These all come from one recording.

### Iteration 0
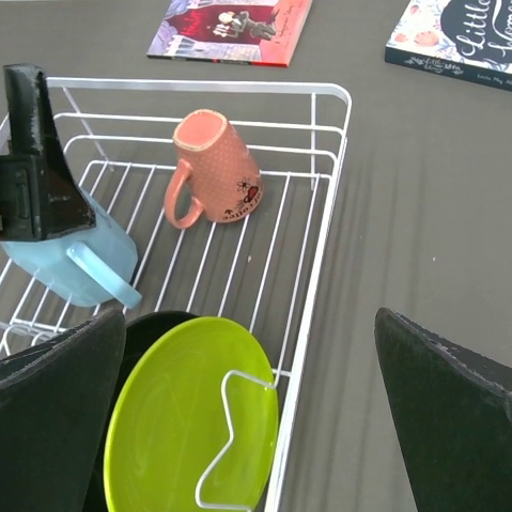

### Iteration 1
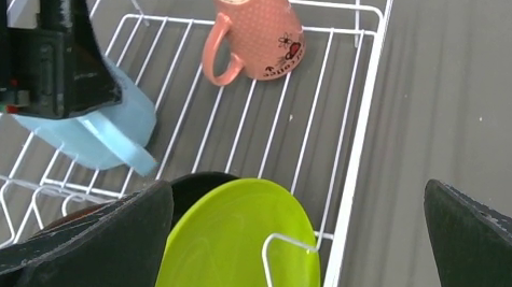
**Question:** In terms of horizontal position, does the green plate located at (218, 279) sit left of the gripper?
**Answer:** yes

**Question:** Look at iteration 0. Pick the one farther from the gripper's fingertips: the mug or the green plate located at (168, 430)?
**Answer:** the mug

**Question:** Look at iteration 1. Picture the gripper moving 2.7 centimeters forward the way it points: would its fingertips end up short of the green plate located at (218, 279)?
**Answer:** no

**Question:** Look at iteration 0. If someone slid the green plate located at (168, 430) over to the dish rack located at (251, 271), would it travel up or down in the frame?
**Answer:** up

